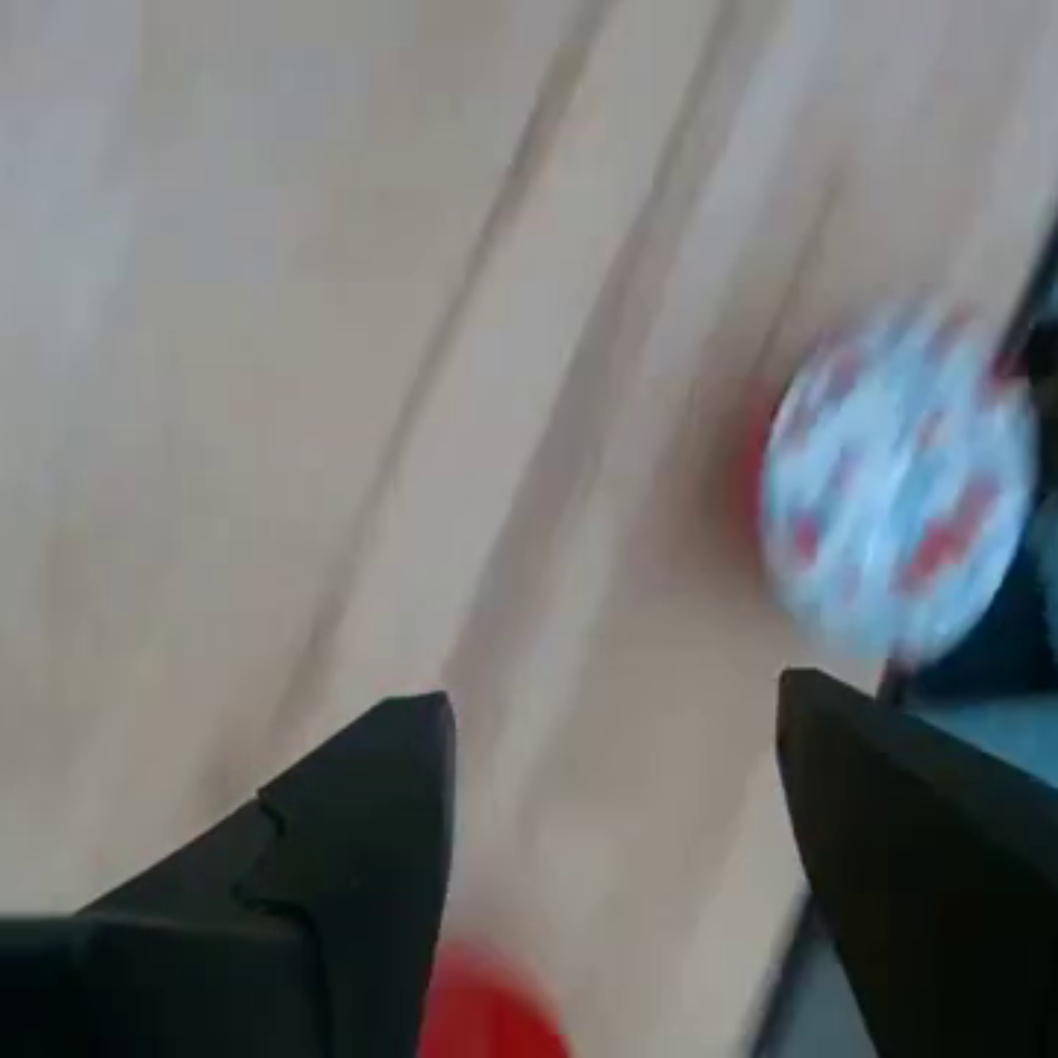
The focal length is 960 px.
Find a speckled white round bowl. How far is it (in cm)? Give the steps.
Position in the image: (900, 483)
Edges: (829, 644), (962, 321)
Size in pixels = sqrt((962 - 829)**2 + (644 - 321)**2) = 349 px
True size ~ 12.5 cm
Depth = focal length * true size / size in pixels = 960 * 12.5 / 349 = 34.4 cm
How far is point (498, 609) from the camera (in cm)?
32.5
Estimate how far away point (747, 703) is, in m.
0.371
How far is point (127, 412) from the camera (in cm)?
27.4
